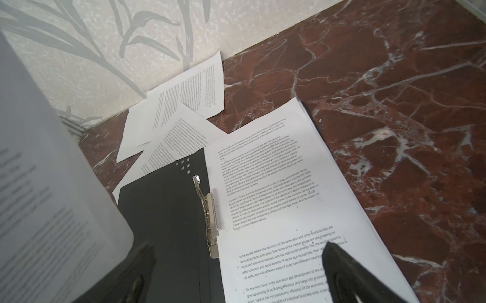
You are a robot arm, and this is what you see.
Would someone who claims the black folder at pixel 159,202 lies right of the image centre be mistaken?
yes

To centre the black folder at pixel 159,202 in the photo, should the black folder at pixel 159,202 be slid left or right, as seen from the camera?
right

